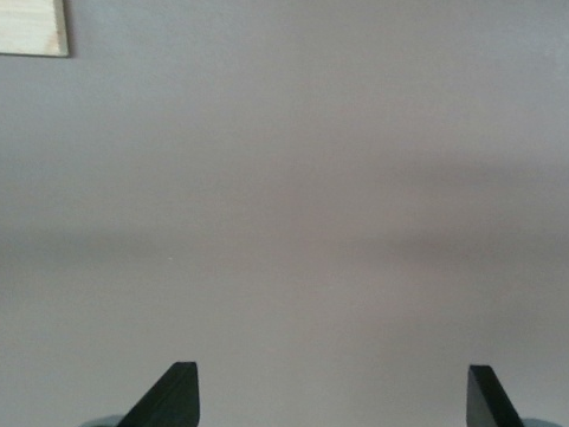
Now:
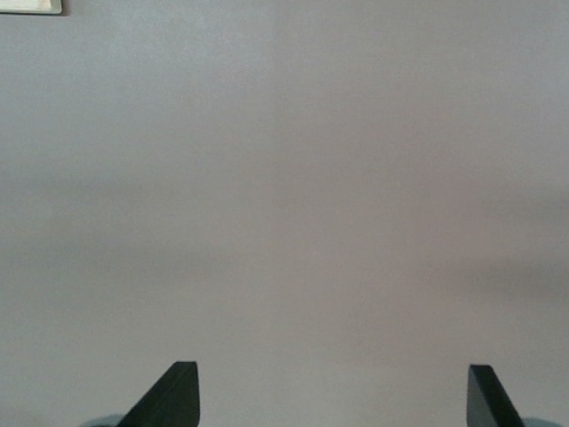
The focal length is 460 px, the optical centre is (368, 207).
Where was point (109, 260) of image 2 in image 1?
[120, 302]
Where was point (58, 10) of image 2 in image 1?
[65, 53]
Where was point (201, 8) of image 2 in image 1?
[220, 54]
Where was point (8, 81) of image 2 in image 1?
[7, 124]
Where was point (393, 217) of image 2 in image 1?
[406, 247]
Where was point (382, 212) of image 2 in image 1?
[396, 243]
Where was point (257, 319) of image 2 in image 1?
[274, 349]
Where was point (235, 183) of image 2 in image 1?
[254, 222]
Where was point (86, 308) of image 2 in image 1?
[95, 351]
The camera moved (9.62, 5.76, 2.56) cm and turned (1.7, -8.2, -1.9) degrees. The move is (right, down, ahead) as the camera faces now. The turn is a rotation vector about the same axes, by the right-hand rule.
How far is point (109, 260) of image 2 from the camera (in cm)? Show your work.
Match in image 1: (120, 302)
Lens distortion: small
With the camera's turn undone = (120, 302) rotated by (-1.7, 8.2, 1.9) degrees = (195, 303)
Parallax in x = 195 - 109 = 86 px
Pixels from centre = 195 - 368 = -173 px
Depth = (focal length · move right - pixels from centre · move ahead) / parallax = (460 · 9.62 - (-173) · 2.56) / 86 = (4425.2 - (-442.88)) / 86 = 4868.08 / 86 = 56.6 cm
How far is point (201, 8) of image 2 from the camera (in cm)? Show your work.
Match in image 1: (220, 54)
Lens distortion: small
With the camera's turn undone = (220, 54) rotated by (-1.7, 8.2, 1.9) degrees = (296, 70)
Parallax in x = 296 - 201 = 95 px
Pixels from centre = 296 - 368 = -72 px
Depth = (focal length · move right - pixels from centre · move ahead) / parallax = (460 · 9.62 - (-72) · 2.56) / 95 = (4425.2 - (-184.32)) / 95 = 4609.52 / 95 = 48.5 cm
